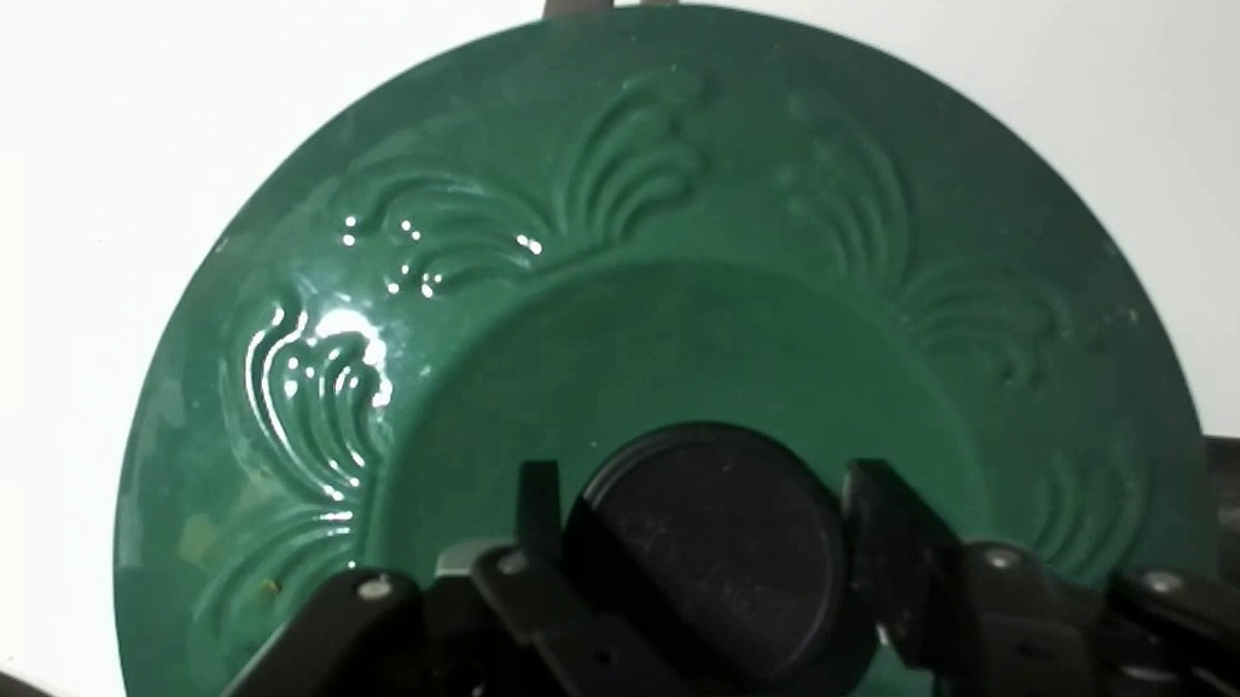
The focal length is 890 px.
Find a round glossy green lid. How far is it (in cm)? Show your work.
Position in the image: (661, 216)
Opposite edges: (133, 429), (1120, 252)
Span in pixels = √((1120 - 133)² + (429 - 252)²) = 1003 px
True span ≈ 21.5 cm
Depth = focal length × true span / span in pixels = 890 × 21.5 / 1003 = 19.1 cm
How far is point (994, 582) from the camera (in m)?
0.117
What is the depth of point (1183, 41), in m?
0.244
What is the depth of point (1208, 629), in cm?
10.7
